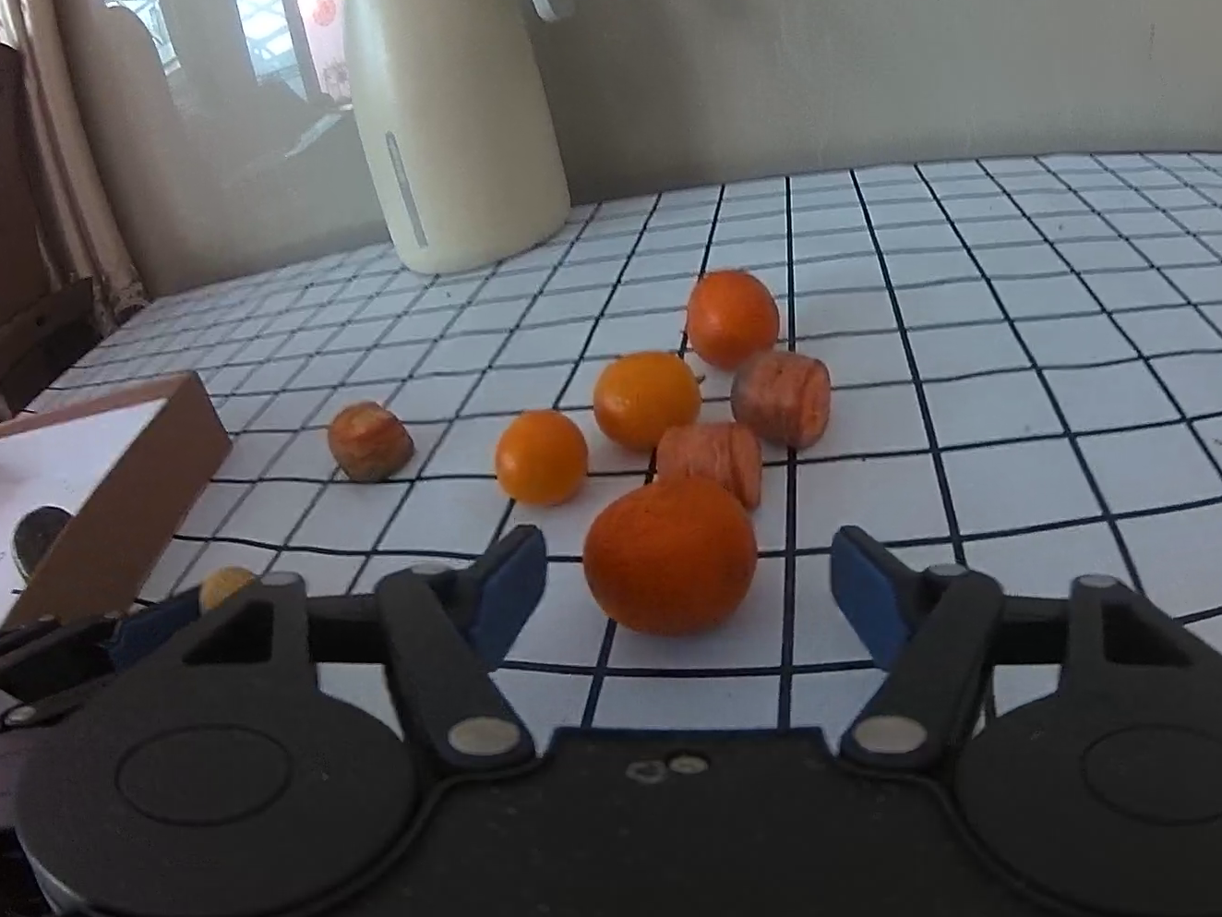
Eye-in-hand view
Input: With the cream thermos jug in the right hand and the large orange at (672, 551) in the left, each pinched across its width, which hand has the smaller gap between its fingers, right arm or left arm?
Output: Left arm
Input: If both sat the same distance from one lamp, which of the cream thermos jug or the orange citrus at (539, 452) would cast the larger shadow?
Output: The cream thermos jug
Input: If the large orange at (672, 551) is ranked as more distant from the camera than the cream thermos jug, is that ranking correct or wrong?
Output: Wrong
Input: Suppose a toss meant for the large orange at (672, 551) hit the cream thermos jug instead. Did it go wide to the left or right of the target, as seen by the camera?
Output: Left
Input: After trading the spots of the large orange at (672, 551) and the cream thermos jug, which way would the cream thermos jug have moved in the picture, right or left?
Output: Right
